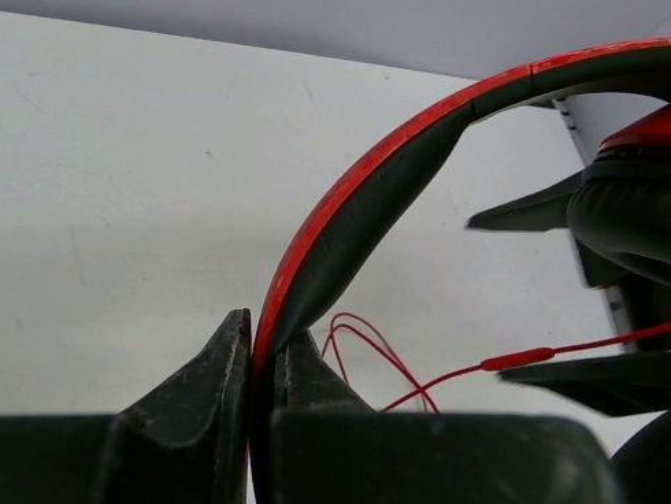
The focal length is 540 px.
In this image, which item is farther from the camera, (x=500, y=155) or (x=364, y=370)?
(x=500, y=155)

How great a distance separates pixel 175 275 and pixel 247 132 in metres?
0.201

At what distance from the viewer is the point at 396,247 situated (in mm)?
635

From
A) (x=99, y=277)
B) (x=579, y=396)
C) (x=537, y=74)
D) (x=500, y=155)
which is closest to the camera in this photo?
(x=537, y=74)

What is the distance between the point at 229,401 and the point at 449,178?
66.9 centimetres

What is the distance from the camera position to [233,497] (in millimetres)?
88

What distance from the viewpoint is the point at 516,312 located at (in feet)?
2.199

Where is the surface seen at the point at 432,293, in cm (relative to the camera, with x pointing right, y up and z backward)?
(11.0, -4.8, -62.7)

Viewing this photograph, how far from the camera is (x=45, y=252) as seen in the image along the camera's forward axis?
1.518 feet

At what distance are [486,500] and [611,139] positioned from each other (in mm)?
137

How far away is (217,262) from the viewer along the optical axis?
1.741ft

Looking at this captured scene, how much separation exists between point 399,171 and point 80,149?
48.9cm

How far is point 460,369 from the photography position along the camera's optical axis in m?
0.599

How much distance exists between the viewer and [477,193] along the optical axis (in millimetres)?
732

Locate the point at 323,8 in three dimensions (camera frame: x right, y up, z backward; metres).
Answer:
(-0.015, 0.298, -0.665)

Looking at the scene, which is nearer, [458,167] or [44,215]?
[44,215]

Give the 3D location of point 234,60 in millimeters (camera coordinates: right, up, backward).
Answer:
(-123, 234, -654)

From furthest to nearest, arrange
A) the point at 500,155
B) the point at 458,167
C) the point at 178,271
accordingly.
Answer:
1. the point at 500,155
2. the point at 458,167
3. the point at 178,271

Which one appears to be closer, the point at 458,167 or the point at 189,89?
the point at 189,89

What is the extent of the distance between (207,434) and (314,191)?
56.1 cm

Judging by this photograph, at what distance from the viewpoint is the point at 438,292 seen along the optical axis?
633mm

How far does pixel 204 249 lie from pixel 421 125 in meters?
0.438

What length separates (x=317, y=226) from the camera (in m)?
0.117
